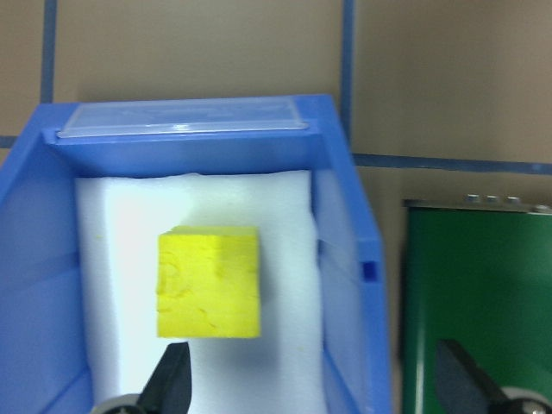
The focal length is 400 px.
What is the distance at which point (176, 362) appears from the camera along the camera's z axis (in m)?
0.126

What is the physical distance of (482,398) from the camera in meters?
0.107

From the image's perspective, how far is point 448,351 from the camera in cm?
12.9

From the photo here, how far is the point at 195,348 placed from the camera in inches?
8.97

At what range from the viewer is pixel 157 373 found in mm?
120

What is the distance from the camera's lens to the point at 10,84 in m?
0.238

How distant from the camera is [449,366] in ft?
0.418

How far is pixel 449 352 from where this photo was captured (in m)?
0.129

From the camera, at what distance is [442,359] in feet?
0.435
